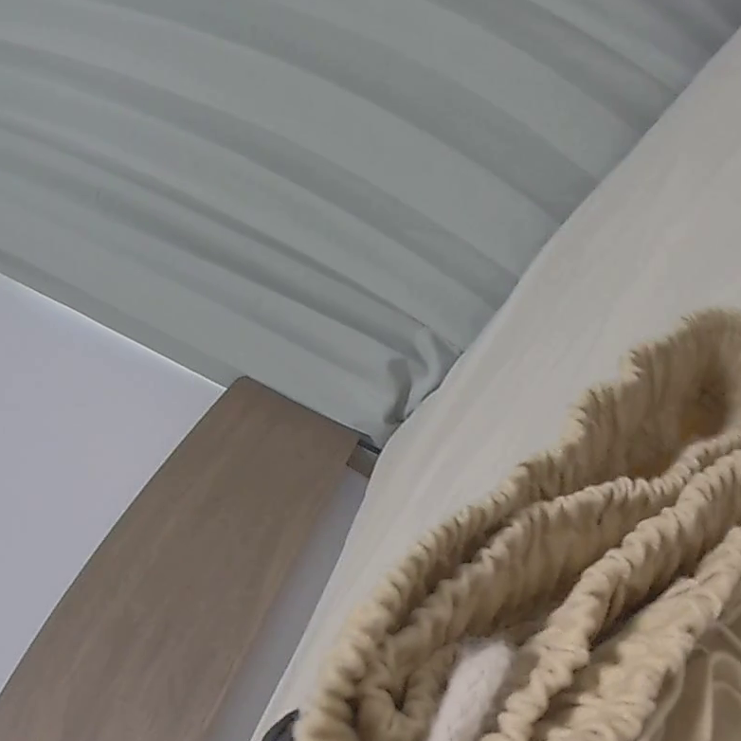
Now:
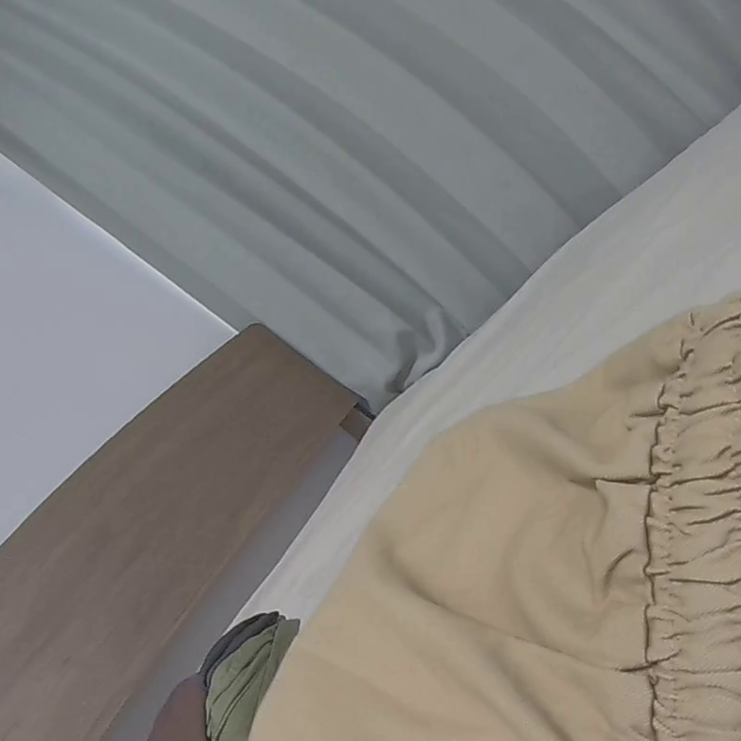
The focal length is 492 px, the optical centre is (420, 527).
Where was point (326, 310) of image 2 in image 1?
[311, 352]
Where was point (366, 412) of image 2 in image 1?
[370, 447]
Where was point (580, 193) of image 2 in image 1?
[553, 187]
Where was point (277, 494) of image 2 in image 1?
[294, 550]
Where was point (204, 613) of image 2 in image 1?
[243, 685]
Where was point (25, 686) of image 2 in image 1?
out of view
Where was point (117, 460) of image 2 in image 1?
[125, 545]
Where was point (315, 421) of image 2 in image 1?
[320, 467]
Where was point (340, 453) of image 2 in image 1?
[351, 496]
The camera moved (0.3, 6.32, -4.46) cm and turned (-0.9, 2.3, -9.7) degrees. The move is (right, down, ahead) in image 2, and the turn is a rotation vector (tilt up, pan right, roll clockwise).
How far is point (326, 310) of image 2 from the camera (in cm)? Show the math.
Same point in image 1: (311, 352)
Lens distortion: too large to triangulate
Estimated depth ~ 121.1 cm
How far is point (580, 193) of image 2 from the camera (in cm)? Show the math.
Same point in image 1: (553, 187)
Lens distortion: too large to triangulate
Estimated depth ~ 82.5 cm
